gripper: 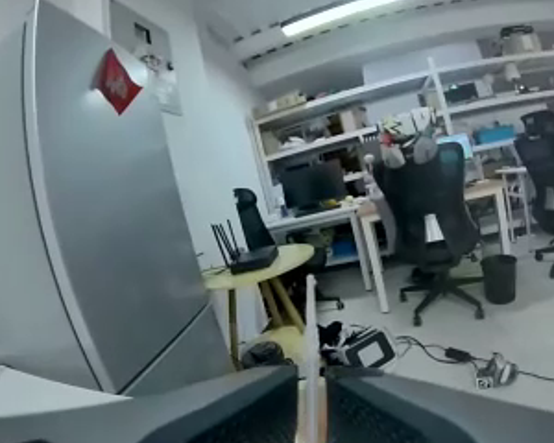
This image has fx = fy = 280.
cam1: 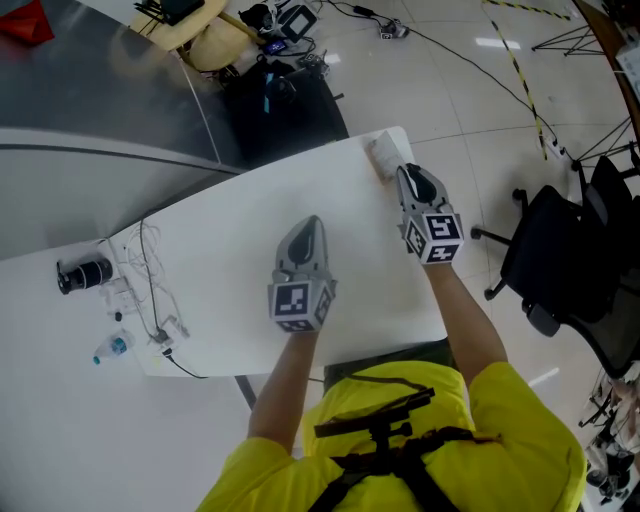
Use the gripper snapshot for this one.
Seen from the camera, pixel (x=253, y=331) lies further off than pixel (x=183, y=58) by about 1.1 feet.
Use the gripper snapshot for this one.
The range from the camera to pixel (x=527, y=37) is 6.5 feet.
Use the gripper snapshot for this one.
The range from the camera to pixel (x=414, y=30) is 9.2 feet.
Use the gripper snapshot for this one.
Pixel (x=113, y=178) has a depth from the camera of 2.1 feet.
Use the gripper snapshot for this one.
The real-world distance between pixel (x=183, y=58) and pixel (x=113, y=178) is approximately 4.9 feet.
